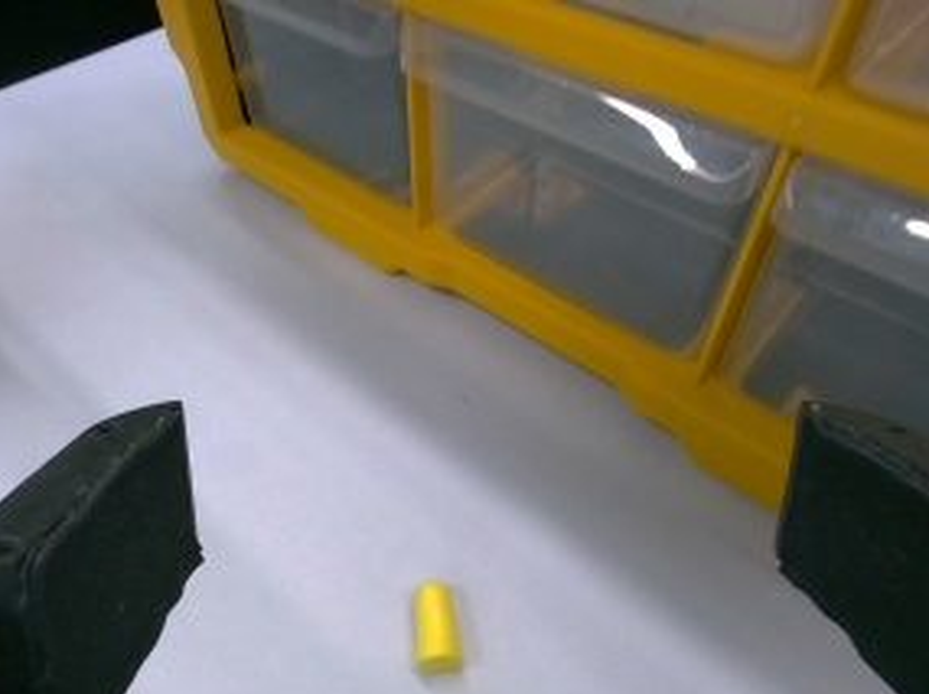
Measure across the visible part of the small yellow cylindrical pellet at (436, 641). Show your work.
True size: about 2.4 cm
Opposite edges: (429, 581), (441, 675)
Size in pixels = sqrt((441 - 429)^2 + (675 - 581)^2) = 95 px
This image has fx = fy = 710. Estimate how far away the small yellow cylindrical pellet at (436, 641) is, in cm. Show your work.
Depth = focal length * true size / size in pixels = 710 * 2.4 / 95 = 17.9 cm
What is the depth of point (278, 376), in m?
0.26
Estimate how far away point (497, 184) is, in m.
0.24
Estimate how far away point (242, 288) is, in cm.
29.3
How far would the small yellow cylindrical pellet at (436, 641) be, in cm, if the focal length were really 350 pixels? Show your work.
Depth = focal length * true size / size in pixels = 350 * 2.4 / 95 = 8.8 cm
